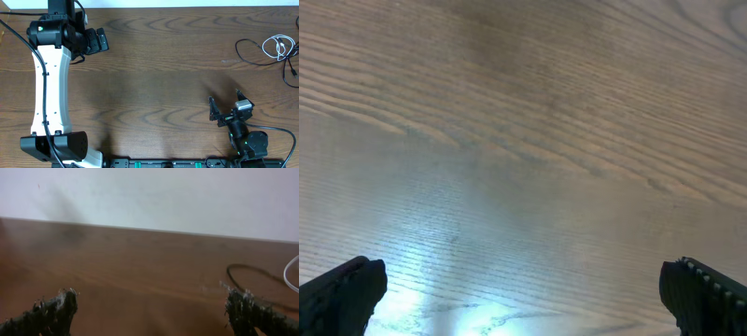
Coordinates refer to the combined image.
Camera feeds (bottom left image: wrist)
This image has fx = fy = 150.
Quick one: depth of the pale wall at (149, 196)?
57.9 centimeters
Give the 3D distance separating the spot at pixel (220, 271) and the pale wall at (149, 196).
37.0 centimeters
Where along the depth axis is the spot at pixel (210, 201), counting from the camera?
53.5 centimeters
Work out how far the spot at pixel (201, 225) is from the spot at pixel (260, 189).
21.1 centimeters
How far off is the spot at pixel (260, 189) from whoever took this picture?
48.2 centimeters
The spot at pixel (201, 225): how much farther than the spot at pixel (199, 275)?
19.9 centimeters
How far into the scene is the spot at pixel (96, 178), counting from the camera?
59.6 centimeters
